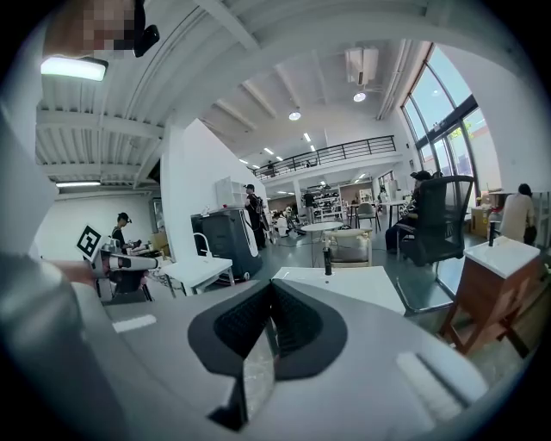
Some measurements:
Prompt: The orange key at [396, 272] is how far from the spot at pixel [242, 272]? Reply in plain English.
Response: I don't see any orange key in this image.

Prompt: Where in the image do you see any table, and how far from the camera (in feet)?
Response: [362, 283], 1.9 feet

